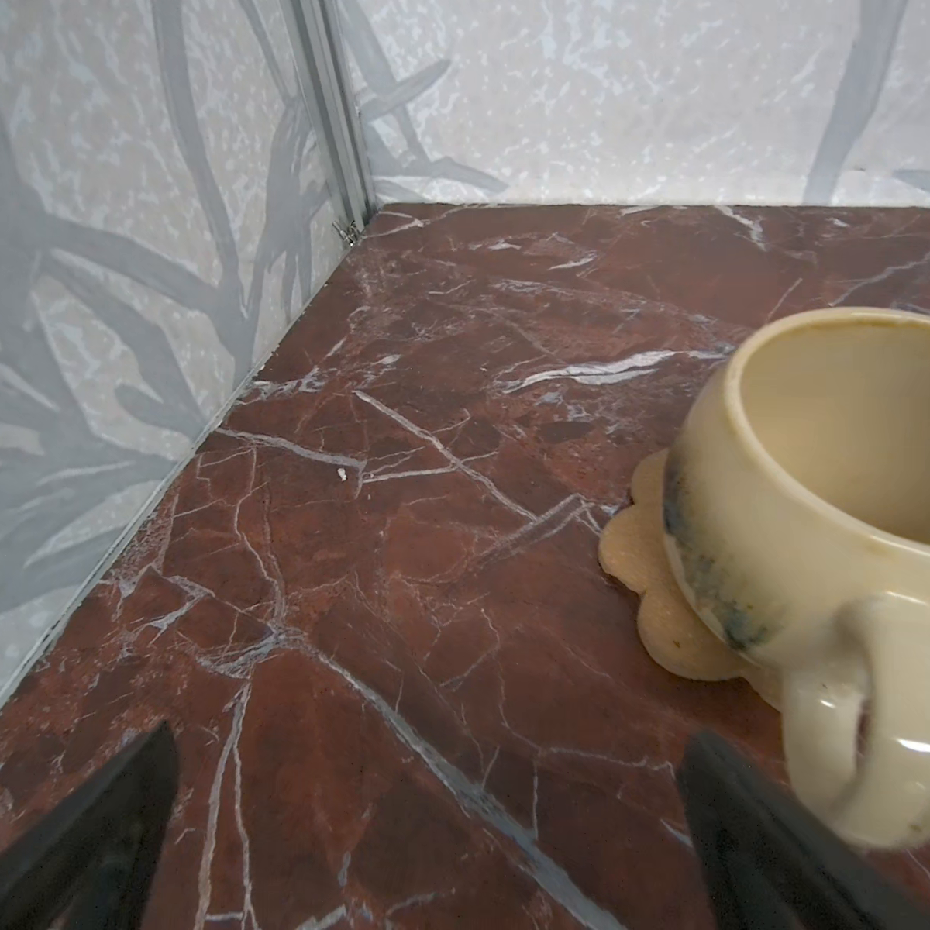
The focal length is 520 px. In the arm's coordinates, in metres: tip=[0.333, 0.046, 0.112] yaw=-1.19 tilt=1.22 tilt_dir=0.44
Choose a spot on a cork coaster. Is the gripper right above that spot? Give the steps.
Cork coaster: pixel (643, 547)
Spot straight below the gripper: (474, 863)
Gap right in the image: about 0.078 m
Gap up in the image: about 0.099 m
Image right, in the arm's axes = (cos(yaw), sin(yaw)) = (cos(-1.19), sin(-1.19)) = (0.372, -0.928)
Image up, in the arm's axes = (-sin(yaw), cos(yaw)) = (0.928, 0.372)
Move = gap right * image right + gap up * image up = 0.078 * (0.372, -0.928) + 0.099 * (0.928, 0.372) = (0.121, -0.036) m
Goal = tip + move = (0.333, 0.046) + (0.121, -0.036) = (0.454, 0.010) m
Distance to move = sqrt(0.121^2 + (-0.036)^2) = 0.126 m
Lined up (within 0.02 m)? 0.126 >= 0.02, so no
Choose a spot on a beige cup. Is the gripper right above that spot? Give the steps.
Beige cup: pixel (893, 498)
Spot straight below the gripper: (474, 863)
Gap right in the image: about 0.154 m
Gap up in the image: about 0.087 m
Image right, in the arm's axes = (cos(yaw), sin(yaw)) = (cos(-1.19), sin(-1.19)) = (0.372, -0.928)
Image up, in the arm's axes = (-sin(yaw), cos(yaw)) = (0.928, 0.372)
Move = gap right * image right + gap up * image up = 0.154 * (0.372, -0.928) + 0.087 * (0.928, 0.372) = (0.138, -0.111) m
Goal = tip + move = (0.333, 0.046) + (0.138, -0.111) = (0.471, -0.065) m
Distance to move = sqrt(0.138^2 + (-0.111)^2) = 0.177 m
Lined up (within 0.02 m)? 0.177 >= 0.02, so no
